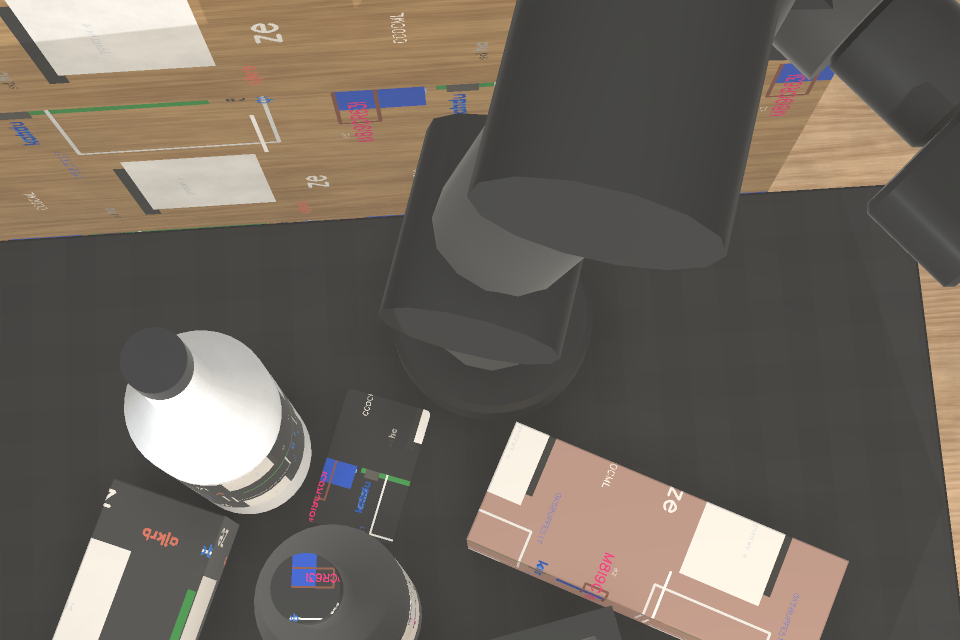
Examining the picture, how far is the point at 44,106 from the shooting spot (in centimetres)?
124.4

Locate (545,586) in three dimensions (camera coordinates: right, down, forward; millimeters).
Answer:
(40, 162, 1003)

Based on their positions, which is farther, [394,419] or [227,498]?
[394,419]

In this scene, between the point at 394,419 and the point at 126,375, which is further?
the point at 394,419

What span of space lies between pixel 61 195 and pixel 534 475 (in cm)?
68.3

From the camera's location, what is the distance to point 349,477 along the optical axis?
3.338 ft

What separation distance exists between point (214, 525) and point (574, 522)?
208mm

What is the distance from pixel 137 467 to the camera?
102.0cm

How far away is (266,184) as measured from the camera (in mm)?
1469

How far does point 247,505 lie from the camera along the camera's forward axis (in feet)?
3.176

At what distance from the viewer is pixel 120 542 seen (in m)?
0.953

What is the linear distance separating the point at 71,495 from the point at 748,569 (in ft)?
1.358

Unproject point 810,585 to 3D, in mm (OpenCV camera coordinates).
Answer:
(187, 150, 932)

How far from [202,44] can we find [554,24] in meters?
0.627

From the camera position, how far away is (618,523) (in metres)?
0.940

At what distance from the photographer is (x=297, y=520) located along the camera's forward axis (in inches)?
39.87

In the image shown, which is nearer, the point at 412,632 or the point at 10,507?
the point at 412,632

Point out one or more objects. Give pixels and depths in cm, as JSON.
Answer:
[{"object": "bottle", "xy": [213, 418], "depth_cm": 79.7}]
